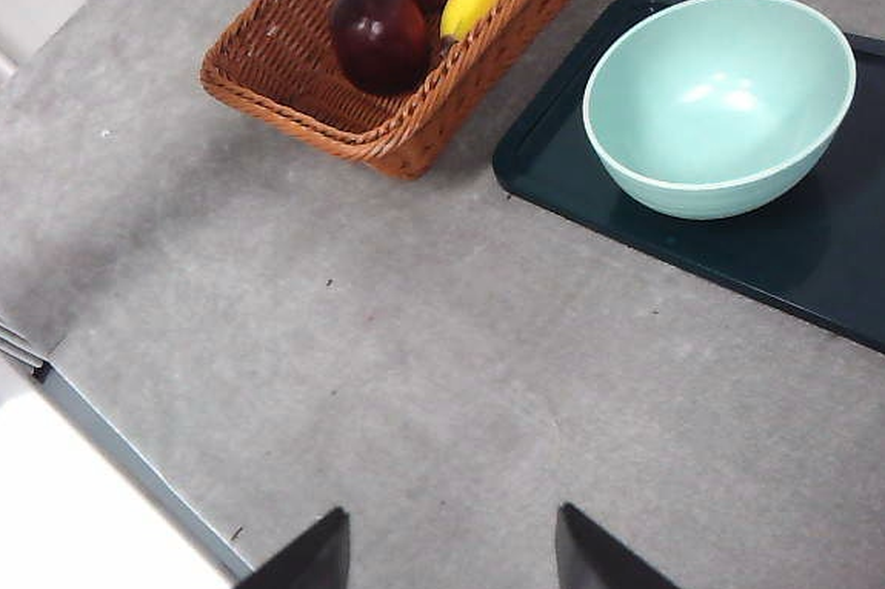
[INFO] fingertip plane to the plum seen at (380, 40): 0.37 meters
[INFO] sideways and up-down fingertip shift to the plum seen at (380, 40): left by 0.04 meters / up by 0.10 meters
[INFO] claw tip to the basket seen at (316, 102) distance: 0.45 meters
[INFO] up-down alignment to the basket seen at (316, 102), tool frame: up by 0.07 meters
